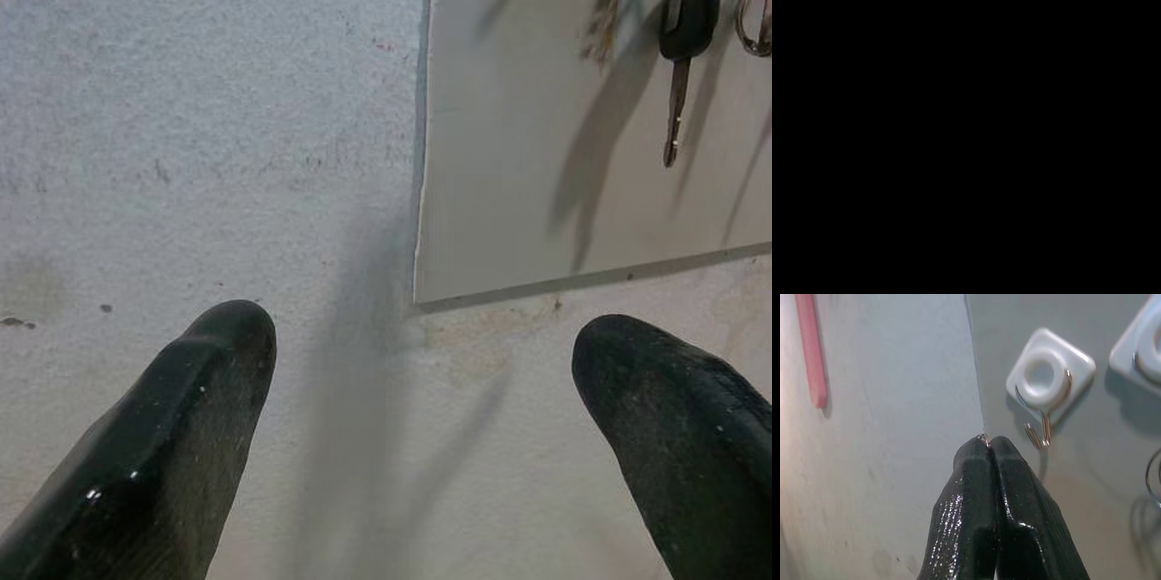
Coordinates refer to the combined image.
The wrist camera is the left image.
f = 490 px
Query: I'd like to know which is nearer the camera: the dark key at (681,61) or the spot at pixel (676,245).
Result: dark key at (681,61)
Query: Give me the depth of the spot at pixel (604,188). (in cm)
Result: 25.6
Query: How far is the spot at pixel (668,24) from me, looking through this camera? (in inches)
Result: 8.7
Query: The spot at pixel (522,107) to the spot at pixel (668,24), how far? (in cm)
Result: 7.8
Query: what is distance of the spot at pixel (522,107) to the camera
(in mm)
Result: 219
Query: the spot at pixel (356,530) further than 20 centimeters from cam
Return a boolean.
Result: true
